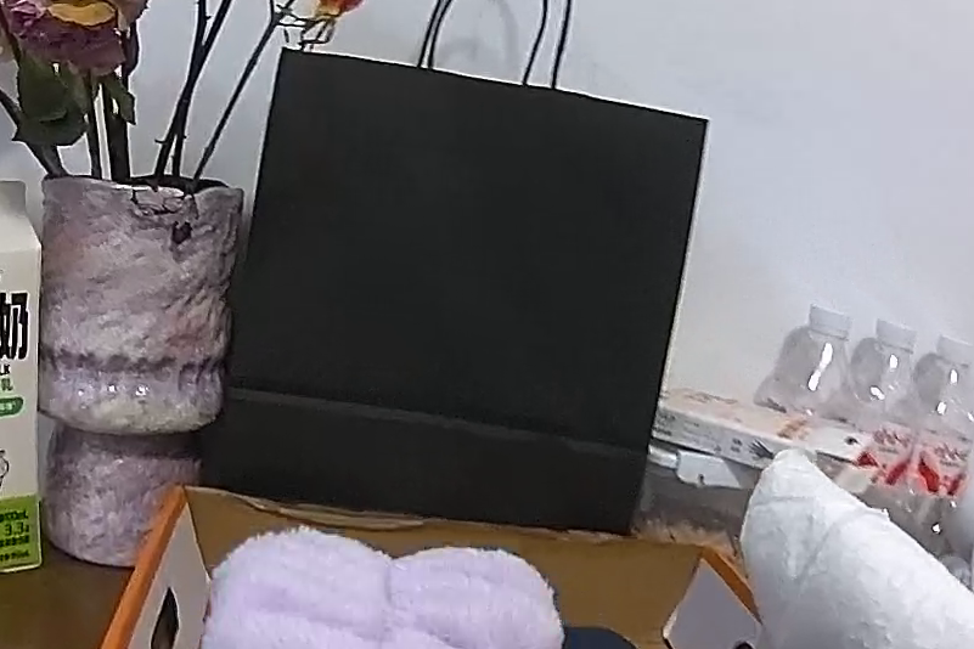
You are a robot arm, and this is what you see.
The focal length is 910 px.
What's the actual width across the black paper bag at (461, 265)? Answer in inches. The black paper bag at (461, 265): about 9.9 in.
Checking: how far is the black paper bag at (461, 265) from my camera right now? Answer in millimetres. Looks like 510 mm.
